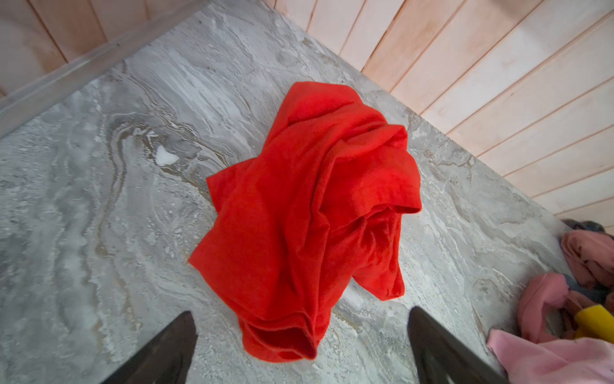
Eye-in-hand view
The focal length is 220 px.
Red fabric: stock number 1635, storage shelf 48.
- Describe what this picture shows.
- A crumpled red cloth lies on a grey marbled surface beside pale wood-look panels, with a pile of pink, yellow and other coloured fabrics at the right edge and dark gripper fingers at the bottom.
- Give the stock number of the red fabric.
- Stock number 1635
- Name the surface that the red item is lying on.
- The red item is lying on a grey marble-patterned surface.
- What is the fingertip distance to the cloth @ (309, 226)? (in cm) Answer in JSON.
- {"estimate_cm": 9}
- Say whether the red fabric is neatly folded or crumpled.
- The red fabric is crumpled.
